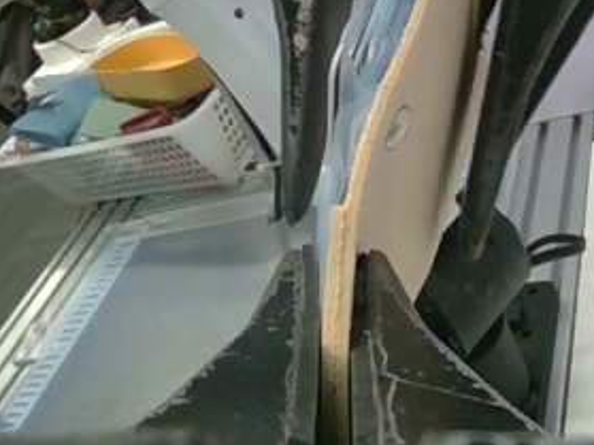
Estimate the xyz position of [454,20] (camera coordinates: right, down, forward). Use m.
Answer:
(0.027, -0.035, 0.154)

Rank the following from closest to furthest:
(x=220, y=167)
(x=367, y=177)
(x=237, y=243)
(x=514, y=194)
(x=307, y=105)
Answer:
(x=367, y=177)
(x=307, y=105)
(x=514, y=194)
(x=237, y=243)
(x=220, y=167)

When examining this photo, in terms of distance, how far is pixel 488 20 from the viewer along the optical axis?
18.3cm

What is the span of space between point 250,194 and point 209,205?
46 mm

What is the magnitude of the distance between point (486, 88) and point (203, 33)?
0.280 meters

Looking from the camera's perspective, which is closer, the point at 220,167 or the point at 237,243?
the point at 237,243

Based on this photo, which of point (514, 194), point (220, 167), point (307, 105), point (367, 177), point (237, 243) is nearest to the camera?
point (367, 177)

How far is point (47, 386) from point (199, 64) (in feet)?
1.180

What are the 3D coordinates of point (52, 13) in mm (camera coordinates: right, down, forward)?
(-359, -309, 1360)

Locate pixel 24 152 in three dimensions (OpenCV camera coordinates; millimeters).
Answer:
(-296, -78, 1020)

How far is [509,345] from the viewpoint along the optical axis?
1.773ft

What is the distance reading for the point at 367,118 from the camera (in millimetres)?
138

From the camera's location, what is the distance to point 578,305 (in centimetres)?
60.7

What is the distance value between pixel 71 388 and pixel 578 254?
1.445ft

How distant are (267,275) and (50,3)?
30.14 inches

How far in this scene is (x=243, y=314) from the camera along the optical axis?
777 mm

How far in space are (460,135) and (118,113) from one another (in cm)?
82.7

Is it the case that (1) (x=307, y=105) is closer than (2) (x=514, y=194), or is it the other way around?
(1) (x=307, y=105)

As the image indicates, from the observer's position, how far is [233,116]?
924 mm

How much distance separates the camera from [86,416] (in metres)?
0.768

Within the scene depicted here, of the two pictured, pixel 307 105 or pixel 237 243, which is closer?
pixel 307 105

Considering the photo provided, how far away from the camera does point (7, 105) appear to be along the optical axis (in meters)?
1.689

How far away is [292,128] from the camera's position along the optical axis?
196mm
